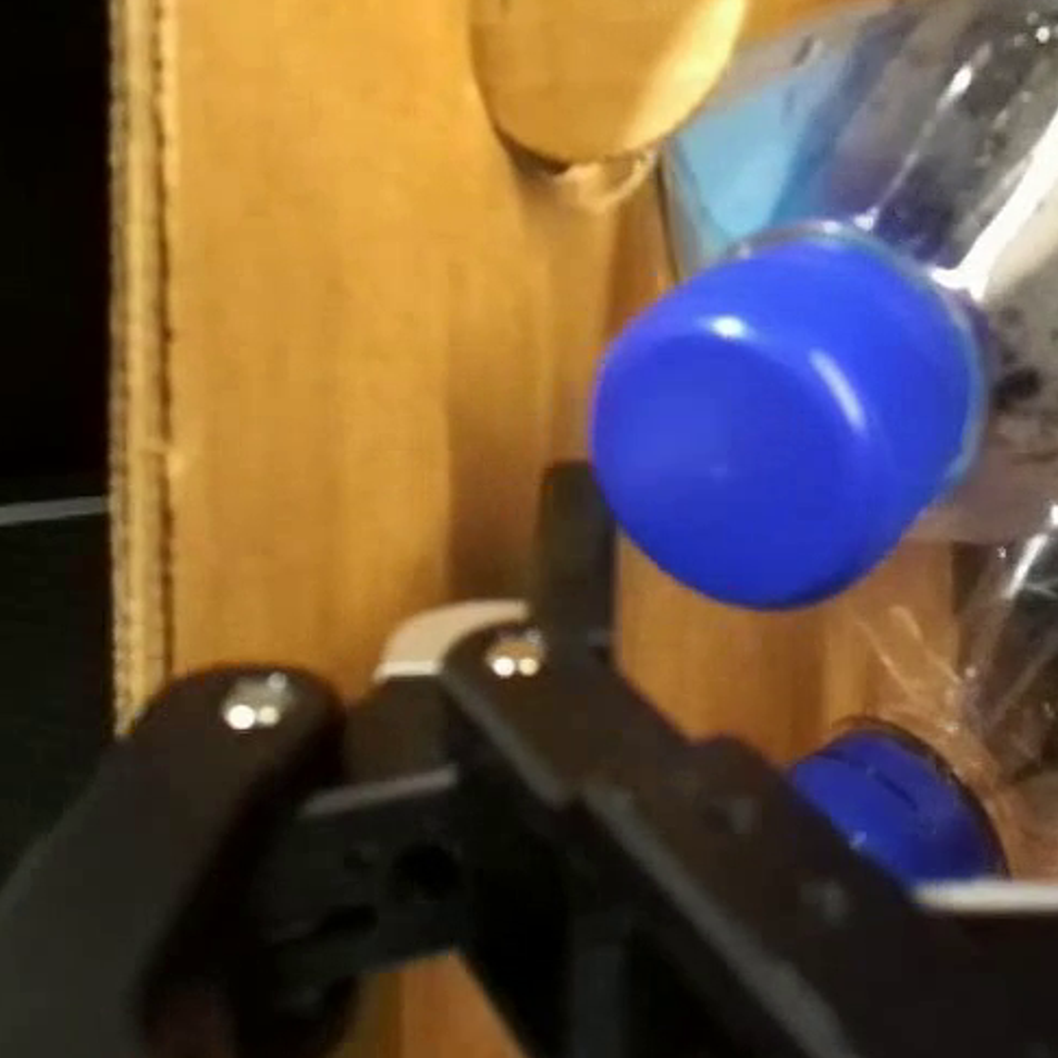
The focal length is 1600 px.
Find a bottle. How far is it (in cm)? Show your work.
Location: (1000, 188)
Edges: (857, 2), (1036, 525)
Apparent size = sqrt((1036 - 857)^2 + (525 - 2)^2) = 553 px
Actual size ≈ 6.1 cm
Depth = focal length * actual size / apparent size = 1600 * 6.1 / 553 = 17.6 cm
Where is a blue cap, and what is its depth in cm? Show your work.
Location: (789, 395)
Edges: (646, 552), (921, 276)
Apparent size = sqrt((921 - 646)^2 + (552 - 276)^2) = 390 px
Actual size ≈ 3.5 cm
Depth = focal length * actual size / apparent size = 1600 * 3.5 / 390 = 14.4 cm
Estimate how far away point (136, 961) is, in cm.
8.8
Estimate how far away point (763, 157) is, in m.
0.173
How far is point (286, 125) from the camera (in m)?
0.146
